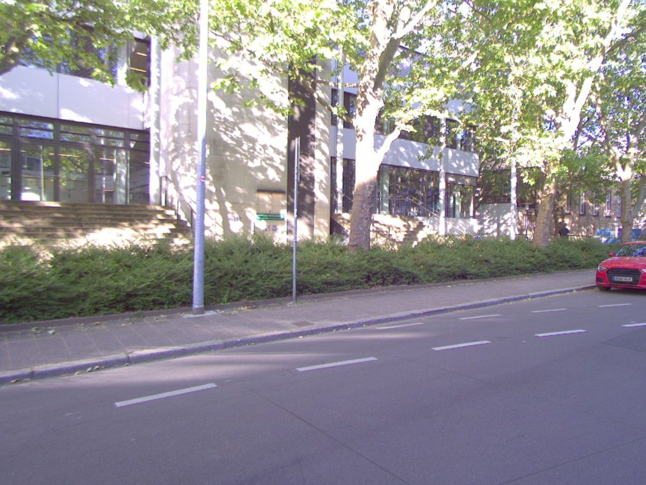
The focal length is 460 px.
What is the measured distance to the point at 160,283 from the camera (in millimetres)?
8372

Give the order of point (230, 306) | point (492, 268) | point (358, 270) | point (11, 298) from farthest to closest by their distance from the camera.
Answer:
point (492, 268) → point (358, 270) → point (230, 306) → point (11, 298)

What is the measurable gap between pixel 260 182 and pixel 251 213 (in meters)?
1.22

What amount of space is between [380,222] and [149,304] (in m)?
14.6

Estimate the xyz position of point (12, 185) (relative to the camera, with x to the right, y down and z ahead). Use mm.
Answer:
(-11413, -2014, 17827)

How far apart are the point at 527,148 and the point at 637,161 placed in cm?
1320

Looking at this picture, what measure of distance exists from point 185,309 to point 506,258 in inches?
395

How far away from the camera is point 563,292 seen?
12065mm

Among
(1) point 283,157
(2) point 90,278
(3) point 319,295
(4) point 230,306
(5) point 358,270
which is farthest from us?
(1) point 283,157

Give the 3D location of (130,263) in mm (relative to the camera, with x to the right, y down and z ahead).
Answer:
(-3495, 359, 8713)

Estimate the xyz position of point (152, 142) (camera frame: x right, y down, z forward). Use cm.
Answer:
(-598, -340, 1664)

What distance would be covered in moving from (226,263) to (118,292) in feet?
7.15

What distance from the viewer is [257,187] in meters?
17.9

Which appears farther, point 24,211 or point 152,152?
point 152,152

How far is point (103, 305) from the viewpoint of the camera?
25.1 ft

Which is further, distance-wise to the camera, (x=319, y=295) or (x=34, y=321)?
(x=319, y=295)

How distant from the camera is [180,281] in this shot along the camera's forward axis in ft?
28.3

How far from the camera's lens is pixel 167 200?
17.4 m

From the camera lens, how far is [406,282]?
11599 millimetres

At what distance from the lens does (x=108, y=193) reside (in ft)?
76.6

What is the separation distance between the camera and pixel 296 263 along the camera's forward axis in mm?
10265

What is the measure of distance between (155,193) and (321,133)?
7.13 meters

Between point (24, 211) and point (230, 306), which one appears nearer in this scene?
point (230, 306)
